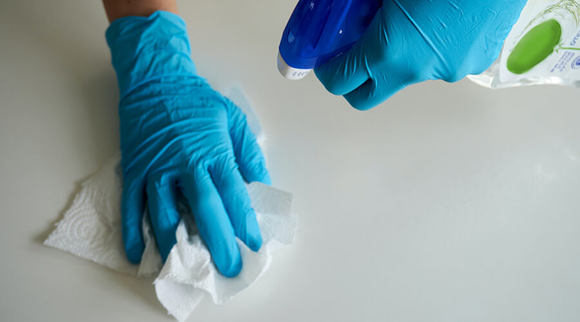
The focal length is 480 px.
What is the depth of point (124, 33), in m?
0.429
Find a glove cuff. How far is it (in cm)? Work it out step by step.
Pixel: (149, 49)
Opposite edges: (111, 56), (189, 41)
Size in pixels = sqrt((189 - 111)**2 + (56 - 41)**2) = 79 px
Actual size ~ 7.0 cm
Depth = focal length * actual size / size in pixels = 480 * 7.0 / 79 = 42.5 cm
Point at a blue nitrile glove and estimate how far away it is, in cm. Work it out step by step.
Pixel: (180, 145)
Opposite edges: (137, 17), (224, 274)
Size in pixels = sqrt((224 - 137)**2 + (274 - 17)**2) = 271 px
Actual size ~ 22.5 cm
Depth = focal length * actual size / size in pixels = 480 * 22.5 / 271 = 39.9 cm
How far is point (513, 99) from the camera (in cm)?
44.5
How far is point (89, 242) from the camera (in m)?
0.364
